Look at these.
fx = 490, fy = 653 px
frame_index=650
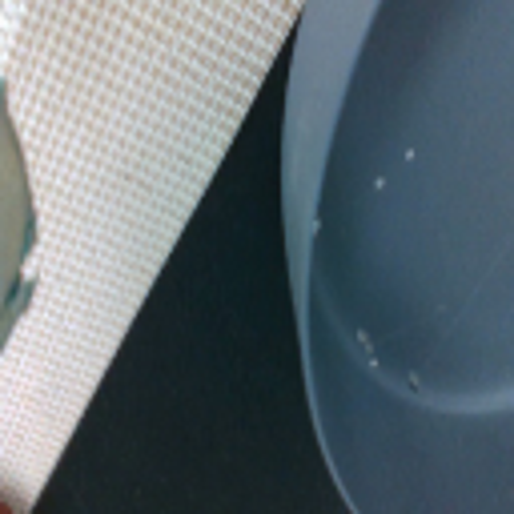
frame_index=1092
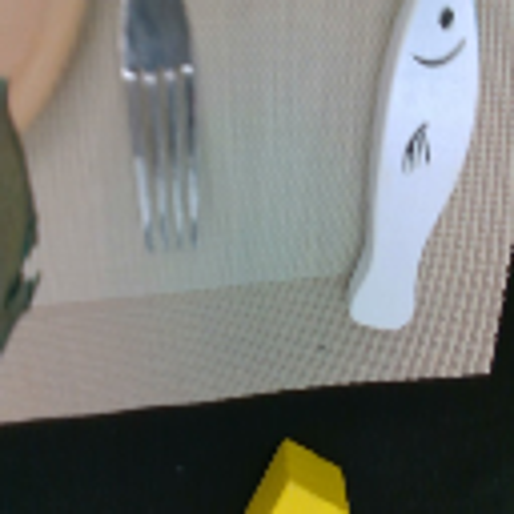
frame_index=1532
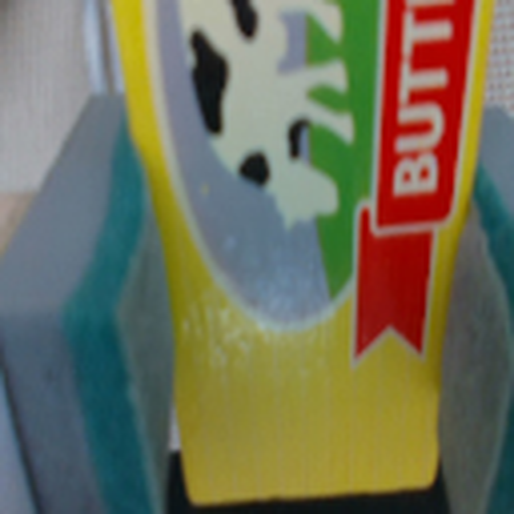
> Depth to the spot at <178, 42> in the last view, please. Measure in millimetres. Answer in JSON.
{"result_mm": 68}
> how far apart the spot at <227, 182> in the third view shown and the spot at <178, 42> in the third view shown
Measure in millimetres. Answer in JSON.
{"result_mm": 17}
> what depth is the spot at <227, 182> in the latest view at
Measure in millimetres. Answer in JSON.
{"result_mm": 76}
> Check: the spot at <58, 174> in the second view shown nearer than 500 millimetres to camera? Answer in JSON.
{"result": true}
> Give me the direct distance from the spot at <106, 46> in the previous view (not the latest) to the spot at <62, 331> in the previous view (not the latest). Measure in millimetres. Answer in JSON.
{"result_mm": 104}
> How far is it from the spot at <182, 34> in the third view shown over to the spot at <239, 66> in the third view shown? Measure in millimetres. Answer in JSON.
{"result_mm": 8}
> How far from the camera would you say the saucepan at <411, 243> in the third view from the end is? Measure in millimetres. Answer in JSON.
{"result_mm": 113}
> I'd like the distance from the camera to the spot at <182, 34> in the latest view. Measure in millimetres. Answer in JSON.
{"result_mm": 68}
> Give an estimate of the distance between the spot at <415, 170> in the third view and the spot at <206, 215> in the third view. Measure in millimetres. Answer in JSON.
{"result_mm": 33}
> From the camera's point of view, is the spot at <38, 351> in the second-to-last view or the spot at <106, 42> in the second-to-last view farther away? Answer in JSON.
{"result": "spot at <38, 351> in the second-to-last view"}
